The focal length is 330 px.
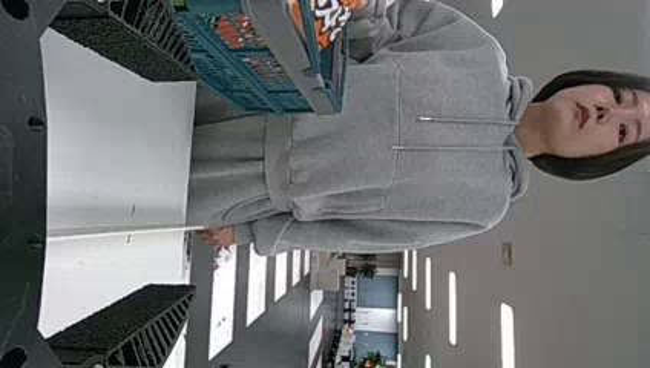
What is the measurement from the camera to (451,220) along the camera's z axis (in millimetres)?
648

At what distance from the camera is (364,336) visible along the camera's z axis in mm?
13903

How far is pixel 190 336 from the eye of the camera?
6.784ft

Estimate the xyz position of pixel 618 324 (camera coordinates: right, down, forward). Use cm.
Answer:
(189.2, 91.6, 212.9)

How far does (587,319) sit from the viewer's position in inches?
94.88

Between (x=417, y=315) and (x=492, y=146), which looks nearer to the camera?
(x=492, y=146)

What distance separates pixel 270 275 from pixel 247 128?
334.3cm

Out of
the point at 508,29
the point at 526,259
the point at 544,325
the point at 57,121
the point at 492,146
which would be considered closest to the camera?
the point at 57,121

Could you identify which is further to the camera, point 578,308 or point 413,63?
point 578,308

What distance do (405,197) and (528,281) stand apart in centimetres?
338.3

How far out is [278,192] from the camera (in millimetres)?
663

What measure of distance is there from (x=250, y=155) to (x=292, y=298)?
4569 millimetres

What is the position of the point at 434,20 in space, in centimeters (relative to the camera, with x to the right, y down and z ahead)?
(23.2, -34.4, 70.1)

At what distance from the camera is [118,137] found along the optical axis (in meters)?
0.435

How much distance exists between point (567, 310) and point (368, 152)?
9.668ft

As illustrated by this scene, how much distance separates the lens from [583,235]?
248.1 cm

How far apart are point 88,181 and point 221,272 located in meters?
2.270

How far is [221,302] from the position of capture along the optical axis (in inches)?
97.91

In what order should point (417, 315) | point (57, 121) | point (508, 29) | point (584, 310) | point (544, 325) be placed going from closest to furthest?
point (57, 121) → point (584, 310) → point (544, 325) → point (508, 29) → point (417, 315)

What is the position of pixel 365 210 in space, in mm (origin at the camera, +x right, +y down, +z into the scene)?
(80, 56, 662)

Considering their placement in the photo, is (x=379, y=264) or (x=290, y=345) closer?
(x=290, y=345)

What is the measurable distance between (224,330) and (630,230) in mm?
2847

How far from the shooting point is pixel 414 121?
0.632 meters
